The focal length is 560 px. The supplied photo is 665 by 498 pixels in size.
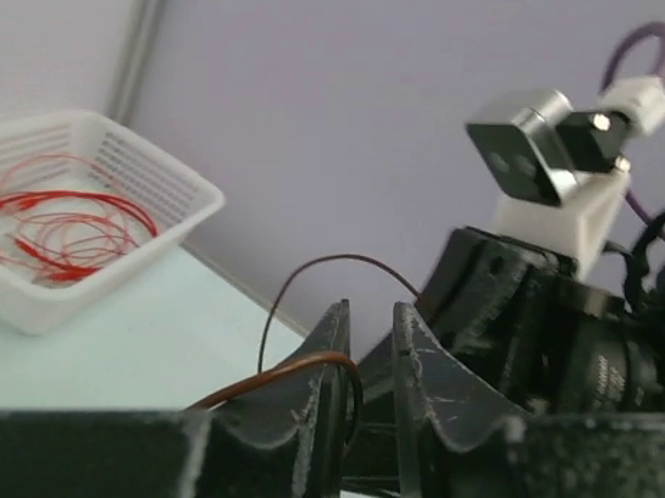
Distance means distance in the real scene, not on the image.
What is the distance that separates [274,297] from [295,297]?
37 millimetres

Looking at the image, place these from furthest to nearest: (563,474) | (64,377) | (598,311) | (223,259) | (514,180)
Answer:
(223,259)
(64,377)
(514,180)
(598,311)
(563,474)

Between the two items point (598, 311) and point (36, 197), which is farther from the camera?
point (36, 197)

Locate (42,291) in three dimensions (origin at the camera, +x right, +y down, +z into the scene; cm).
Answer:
(-27.9, 4.1, 56.4)

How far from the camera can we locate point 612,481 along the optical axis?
31mm

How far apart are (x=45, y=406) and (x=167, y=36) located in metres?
0.545

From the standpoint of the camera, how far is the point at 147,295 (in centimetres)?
76.3

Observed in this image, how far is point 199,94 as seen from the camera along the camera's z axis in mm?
859

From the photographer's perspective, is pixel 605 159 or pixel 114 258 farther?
pixel 114 258

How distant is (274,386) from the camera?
0.091 metres

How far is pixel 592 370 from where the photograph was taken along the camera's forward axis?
211 millimetres

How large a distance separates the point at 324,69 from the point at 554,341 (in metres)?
0.631

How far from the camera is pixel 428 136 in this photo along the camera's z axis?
734 millimetres

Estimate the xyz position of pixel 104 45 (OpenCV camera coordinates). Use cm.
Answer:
(-32.7, -29.3, 83.3)

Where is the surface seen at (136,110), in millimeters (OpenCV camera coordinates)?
(-311, -221, 919)

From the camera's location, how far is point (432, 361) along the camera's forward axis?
3.93 inches

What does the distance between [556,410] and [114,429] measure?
193 millimetres

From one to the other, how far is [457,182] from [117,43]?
21.26 inches

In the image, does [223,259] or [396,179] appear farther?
[223,259]

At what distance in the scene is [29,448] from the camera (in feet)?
0.114

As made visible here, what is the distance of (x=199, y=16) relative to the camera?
0.819m

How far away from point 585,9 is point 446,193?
27.4 centimetres

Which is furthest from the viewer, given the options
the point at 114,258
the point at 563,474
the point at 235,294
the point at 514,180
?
the point at 235,294
